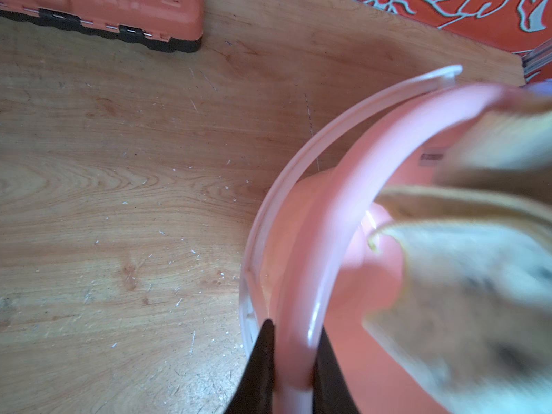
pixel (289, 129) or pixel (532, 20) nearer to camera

Pixel (289, 129).

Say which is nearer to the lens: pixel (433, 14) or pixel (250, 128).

Pixel (250, 128).

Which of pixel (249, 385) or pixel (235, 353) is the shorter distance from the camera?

Pixel (249, 385).

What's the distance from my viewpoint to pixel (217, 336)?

Approx. 11.0 in.

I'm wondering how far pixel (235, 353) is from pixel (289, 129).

Approx. 11.0 in.

